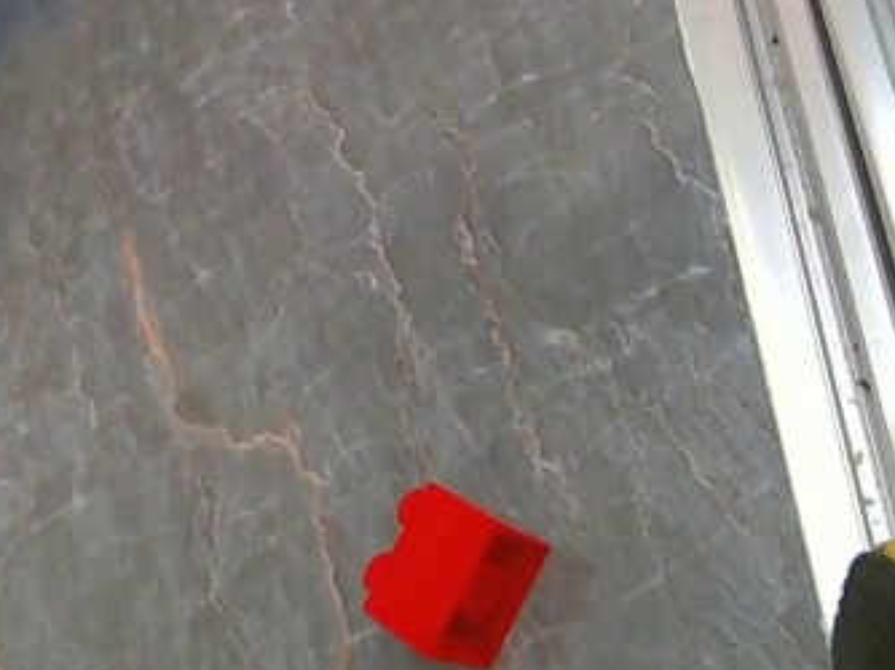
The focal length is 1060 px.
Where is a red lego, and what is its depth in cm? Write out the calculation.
Pixel: (446, 593)
Edge pixels: (413, 648), (484, 512)
Size in the image = √((484 - 413)² + (648 - 512)²) = 153 px
True size ≈ 3.4 cm
Distance from the camera = focal length × true size / size in the image = 1060 × 3.4 / 153 = 23.6 cm
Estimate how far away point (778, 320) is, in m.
0.236
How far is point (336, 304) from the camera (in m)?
0.302
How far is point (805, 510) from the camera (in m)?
0.217
